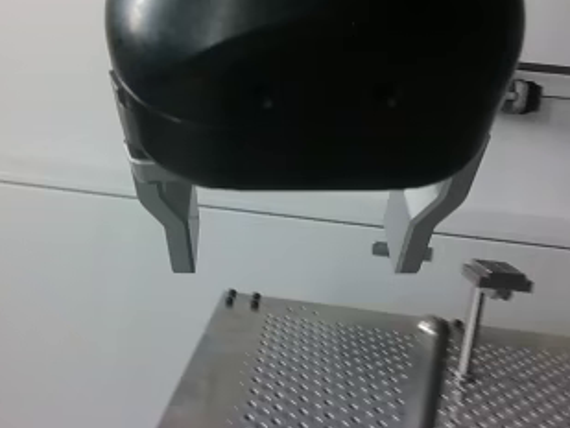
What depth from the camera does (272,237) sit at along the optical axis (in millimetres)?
1141

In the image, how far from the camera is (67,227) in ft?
3.808

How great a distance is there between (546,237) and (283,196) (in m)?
0.523

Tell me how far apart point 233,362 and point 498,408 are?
229 mm

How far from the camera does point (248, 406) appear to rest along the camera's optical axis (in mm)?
428

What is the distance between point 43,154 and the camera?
1.363m

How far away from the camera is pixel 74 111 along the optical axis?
133.7 centimetres

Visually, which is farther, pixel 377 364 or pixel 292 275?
pixel 292 275

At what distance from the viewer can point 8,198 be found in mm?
1157

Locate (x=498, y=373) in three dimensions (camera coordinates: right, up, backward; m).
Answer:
(0.206, -0.154, -0.551)

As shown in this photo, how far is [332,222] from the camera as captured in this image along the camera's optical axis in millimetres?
1129

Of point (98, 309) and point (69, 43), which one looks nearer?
point (98, 309)

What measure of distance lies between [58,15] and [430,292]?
41.35 inches

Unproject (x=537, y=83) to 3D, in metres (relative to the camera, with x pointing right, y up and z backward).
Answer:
(0.559, 0.288, -1.293)

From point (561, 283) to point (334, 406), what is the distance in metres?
0.835

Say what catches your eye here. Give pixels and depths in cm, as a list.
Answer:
- perforated table (290,384): 47.1 cm
- flat-capped post (471,334): 52.5 cm

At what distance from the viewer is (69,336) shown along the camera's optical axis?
120.5 centimetres

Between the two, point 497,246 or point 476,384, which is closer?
point 476,384
